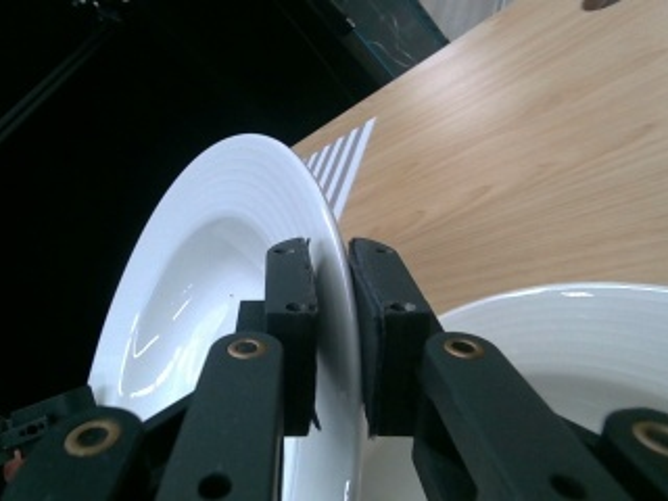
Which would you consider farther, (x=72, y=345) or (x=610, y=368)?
(x=72, y=345)

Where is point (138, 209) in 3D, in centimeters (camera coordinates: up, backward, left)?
(11.5, -123.7, 55.3)

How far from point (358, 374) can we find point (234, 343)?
0.082ft

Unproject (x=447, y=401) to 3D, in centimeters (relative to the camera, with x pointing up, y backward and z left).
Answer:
(-2.1, -6.4, -1.5)

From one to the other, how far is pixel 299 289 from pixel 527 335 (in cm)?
10.0

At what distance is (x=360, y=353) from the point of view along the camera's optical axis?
0.279ft

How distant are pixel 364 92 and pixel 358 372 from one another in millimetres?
1544

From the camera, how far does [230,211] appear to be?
0.588 ft

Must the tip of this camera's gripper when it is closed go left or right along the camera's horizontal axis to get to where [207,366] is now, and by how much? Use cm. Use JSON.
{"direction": "left", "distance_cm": 1.7}

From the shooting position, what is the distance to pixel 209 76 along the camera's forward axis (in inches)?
53.65

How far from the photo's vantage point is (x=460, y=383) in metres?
0.064

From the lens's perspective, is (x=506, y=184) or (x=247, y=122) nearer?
(x=506, y=184)

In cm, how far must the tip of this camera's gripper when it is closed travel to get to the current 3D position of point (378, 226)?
25.0

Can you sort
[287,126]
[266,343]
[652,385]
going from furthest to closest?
[287,126] > [652,385] > [266,343]

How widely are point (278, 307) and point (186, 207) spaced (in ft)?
0.461

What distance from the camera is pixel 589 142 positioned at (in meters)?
0.260

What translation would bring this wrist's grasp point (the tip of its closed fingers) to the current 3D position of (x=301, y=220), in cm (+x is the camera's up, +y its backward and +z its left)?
(1.4, -0.6, 0.7)

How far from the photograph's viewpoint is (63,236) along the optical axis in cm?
111.5

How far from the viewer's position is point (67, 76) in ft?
3.616

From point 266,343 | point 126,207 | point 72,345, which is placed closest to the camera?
point 266,343

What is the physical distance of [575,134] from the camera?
0.273 meters

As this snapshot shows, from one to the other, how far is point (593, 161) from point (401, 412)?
0.224 meters

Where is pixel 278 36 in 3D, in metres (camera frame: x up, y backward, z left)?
(0.651, -1.365, 0.170)

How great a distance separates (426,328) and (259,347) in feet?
0.091

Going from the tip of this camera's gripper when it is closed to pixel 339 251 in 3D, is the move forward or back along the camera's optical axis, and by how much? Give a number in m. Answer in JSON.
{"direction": "back", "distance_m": 0.019}

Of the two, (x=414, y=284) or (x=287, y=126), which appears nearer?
(x=414, y=284)

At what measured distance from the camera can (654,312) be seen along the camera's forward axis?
0.129m
